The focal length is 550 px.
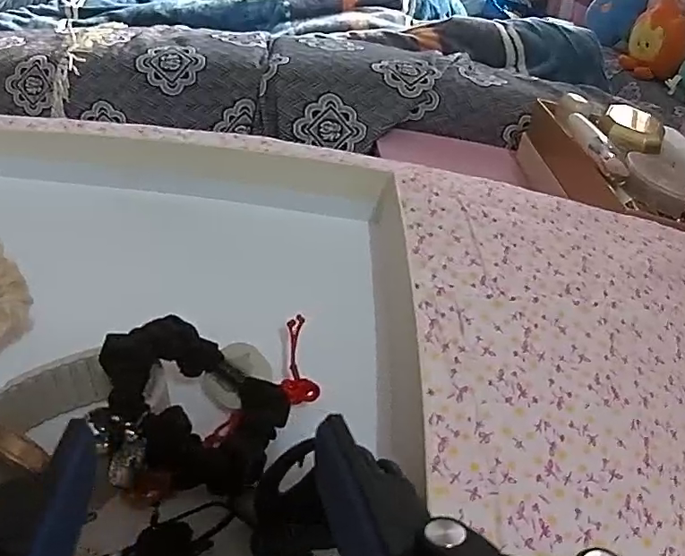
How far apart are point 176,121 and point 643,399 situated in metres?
0.561

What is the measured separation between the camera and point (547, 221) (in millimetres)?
354

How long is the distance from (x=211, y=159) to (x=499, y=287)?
0.556 ft

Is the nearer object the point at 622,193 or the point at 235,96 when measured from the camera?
the point at 622,193

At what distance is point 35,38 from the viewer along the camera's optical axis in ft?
1.984

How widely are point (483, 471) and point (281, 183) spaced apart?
0.590 feet

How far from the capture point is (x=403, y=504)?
0.087m

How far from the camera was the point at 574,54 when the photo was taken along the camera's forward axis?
841 mm

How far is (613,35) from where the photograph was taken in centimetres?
112.6

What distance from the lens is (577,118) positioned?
0.500 m

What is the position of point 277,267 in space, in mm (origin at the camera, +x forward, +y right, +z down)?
(266, -32, -5)

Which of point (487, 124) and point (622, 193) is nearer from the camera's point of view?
point (622, 193)

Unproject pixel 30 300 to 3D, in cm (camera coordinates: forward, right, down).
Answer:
(21.3, -13.4, 1.0)

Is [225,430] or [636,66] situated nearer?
[225,430]

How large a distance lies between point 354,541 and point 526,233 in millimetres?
284

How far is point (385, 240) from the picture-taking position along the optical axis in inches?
10.86

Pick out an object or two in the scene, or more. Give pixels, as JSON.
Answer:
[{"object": "black scrunchie", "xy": [192, 403]}]

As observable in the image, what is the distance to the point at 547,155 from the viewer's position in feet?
1.850
